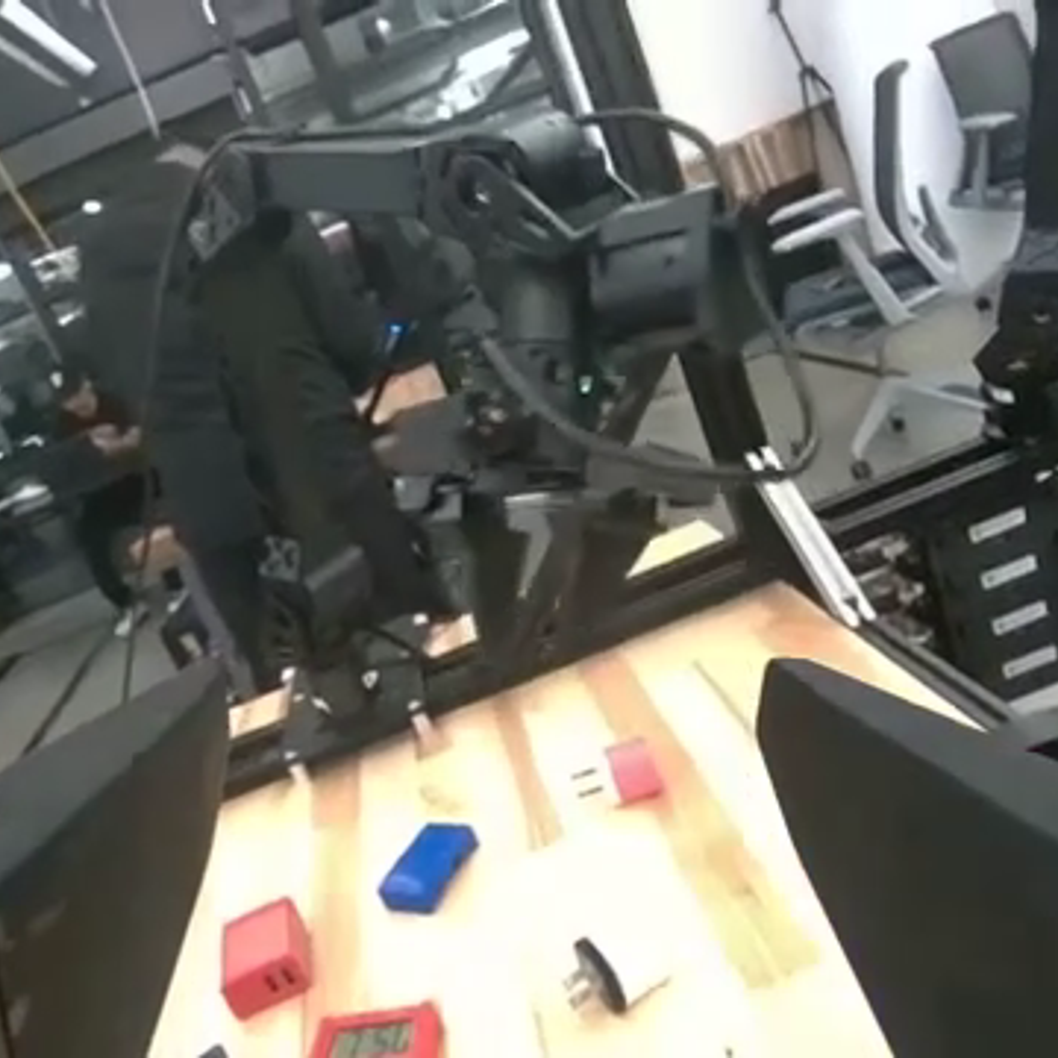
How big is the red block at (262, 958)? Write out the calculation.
Real span ≈ 5.2 cm
Edges: (221, 977), (307, 938)
Span in the image = √((307 - 221)² + (977 - 938)²) = 94 px
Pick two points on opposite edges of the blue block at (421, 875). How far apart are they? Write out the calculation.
Real span ≈ 6.3 cm
Edges: (399, 910), (456, 824)
Span in the image = √((456 - 399)² + (910 - 824)²) = 103 px
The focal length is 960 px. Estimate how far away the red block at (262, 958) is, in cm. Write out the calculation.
Depth = focal length · real span / span in the image = 960 · 5.2 / 94 = 53.1 cm
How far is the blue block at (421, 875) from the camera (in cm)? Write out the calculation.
Depth = focal length · real span / span in the image = 960 · 6.3 / 103 = 58.7 cm
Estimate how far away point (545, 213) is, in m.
0.448
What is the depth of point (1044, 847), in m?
0.065
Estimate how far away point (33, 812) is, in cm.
6.9
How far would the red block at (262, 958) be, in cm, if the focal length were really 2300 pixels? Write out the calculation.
Depth = focal length · real span / span in the image = 2300 · 5.2 / 94 = 127.2 cm
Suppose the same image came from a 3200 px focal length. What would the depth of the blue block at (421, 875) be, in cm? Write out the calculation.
Depth = focal length · real span / span in the image = 3200 · 6.3 / 103 = 195.7 cm
